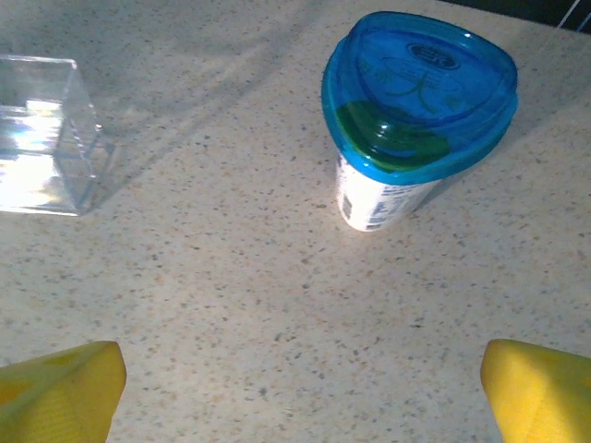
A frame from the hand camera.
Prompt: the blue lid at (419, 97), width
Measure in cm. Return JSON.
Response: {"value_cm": 9.1}

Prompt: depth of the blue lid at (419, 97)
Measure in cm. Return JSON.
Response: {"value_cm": 18.0}

